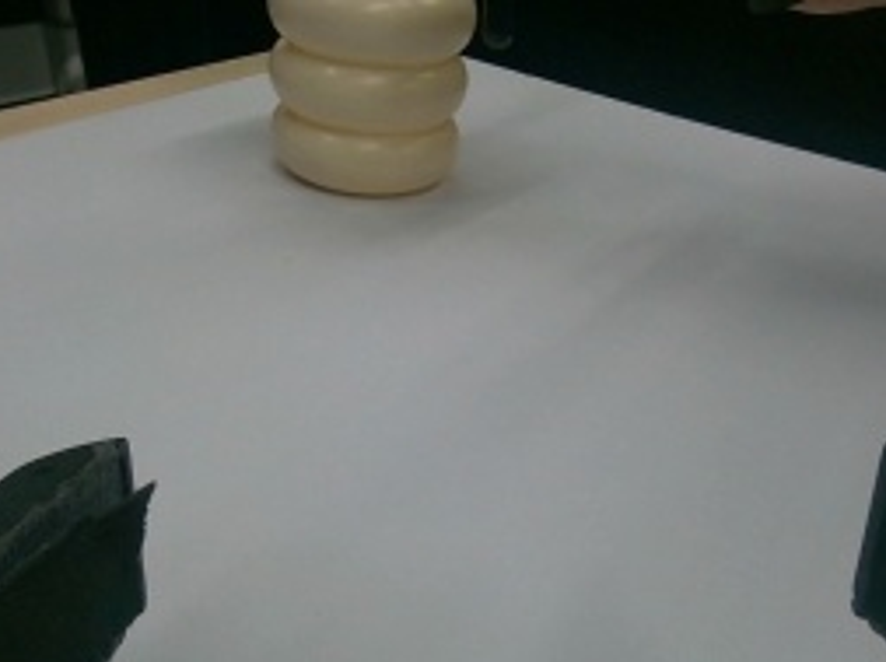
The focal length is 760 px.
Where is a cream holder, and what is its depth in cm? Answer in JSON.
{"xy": [365, 57], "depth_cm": 34.9}
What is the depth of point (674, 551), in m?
0.225
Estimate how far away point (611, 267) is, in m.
0.363
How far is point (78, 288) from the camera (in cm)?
30.2
